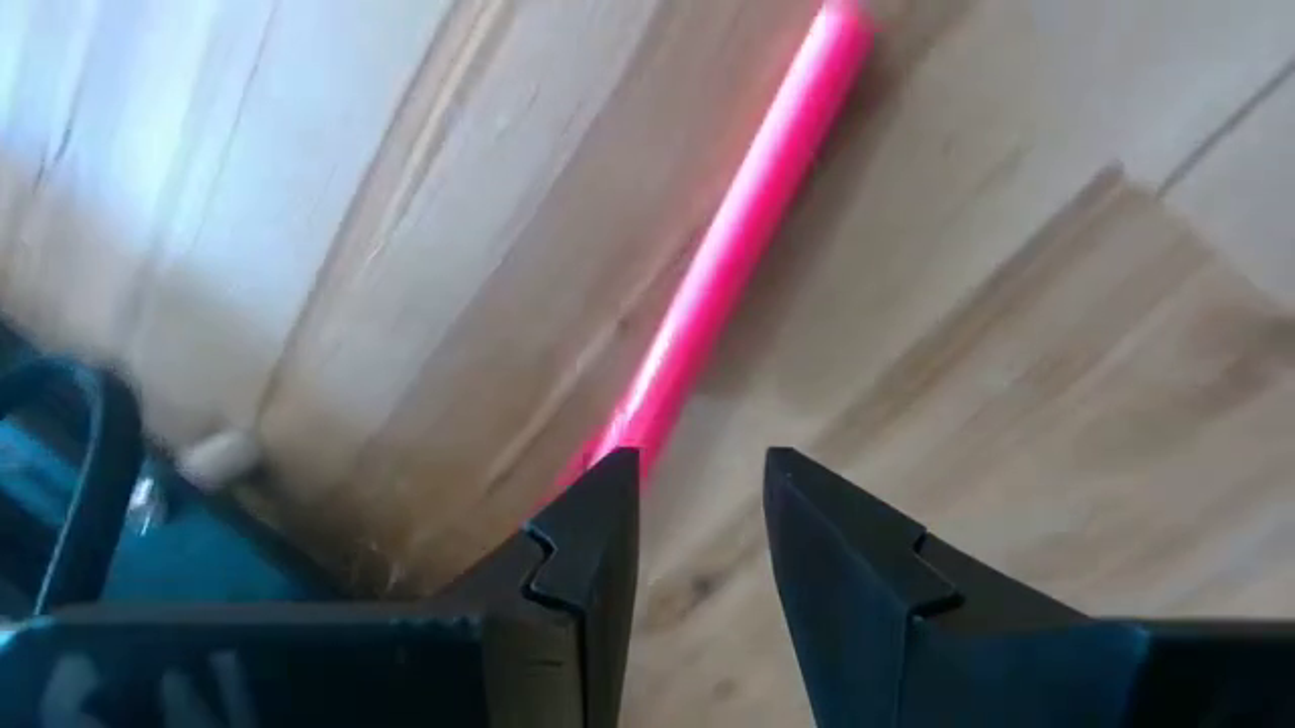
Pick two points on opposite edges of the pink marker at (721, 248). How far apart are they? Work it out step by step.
Actual size ~ 1.0 cm
Edges: (703, 238), (755, 266)
Size in the image = sqrt((755 - 703)**2 + (266 - 238)**2) = 59 px
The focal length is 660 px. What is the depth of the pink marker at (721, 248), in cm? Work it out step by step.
Distance = focal length * actual size / size in the image = 660 * 1.0 / 59 = 11.2 cm
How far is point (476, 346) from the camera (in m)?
0.144
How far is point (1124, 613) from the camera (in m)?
0.131
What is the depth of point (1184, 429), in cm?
11.5
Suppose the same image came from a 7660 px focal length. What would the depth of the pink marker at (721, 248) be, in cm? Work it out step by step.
Distance = focal length * actual size / size in the image = 7660 * 1.0 / 59 = 129.8 cm
